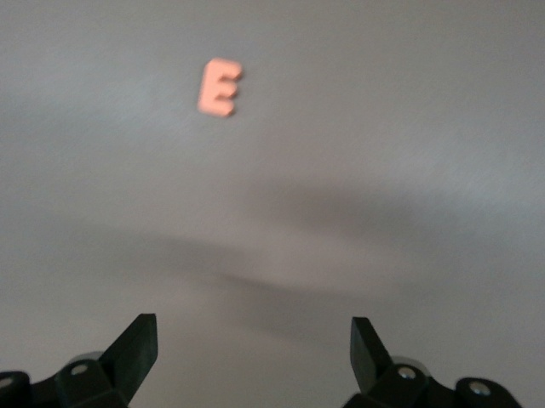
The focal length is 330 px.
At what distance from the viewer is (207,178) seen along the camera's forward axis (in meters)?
0.224

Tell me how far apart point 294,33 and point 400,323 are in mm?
217

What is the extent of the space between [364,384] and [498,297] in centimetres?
17.8

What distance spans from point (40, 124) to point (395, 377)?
248 mm

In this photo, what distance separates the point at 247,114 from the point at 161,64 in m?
0.064

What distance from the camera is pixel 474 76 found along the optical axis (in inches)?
8.64

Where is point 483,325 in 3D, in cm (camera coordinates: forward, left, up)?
(24.7, -15.7, -8.9)

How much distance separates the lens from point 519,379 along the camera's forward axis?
0.254 meters

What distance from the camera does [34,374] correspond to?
0.241 m

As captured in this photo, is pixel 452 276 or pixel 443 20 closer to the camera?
pixel 443 20

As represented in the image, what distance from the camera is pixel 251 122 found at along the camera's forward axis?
21.9cm

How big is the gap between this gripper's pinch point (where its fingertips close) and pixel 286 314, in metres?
0.080

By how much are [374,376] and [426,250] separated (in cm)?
14.5

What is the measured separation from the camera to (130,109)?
21.6 centimetres

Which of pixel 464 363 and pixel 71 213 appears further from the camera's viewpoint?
pixel 464 363

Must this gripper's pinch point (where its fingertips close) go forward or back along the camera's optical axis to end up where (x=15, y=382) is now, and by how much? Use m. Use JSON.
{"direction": "back", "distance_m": 0.066}

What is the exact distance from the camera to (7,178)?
0.220m

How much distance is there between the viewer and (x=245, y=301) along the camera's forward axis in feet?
0.780

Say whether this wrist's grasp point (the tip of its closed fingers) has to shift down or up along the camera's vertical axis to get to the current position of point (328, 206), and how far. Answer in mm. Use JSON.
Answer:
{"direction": "up", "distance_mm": 63}

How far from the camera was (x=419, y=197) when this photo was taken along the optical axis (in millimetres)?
231

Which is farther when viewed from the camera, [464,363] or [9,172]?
[464,363]

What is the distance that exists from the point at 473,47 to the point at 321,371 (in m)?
0.252

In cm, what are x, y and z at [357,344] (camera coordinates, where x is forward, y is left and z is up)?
(13.7, -3.4, -5.7)

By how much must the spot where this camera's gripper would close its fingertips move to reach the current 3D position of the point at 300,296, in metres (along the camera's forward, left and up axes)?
(0.074, -0.028, -0.002)

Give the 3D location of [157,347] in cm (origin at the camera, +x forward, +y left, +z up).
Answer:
(15.2, 5.5, -6.5)
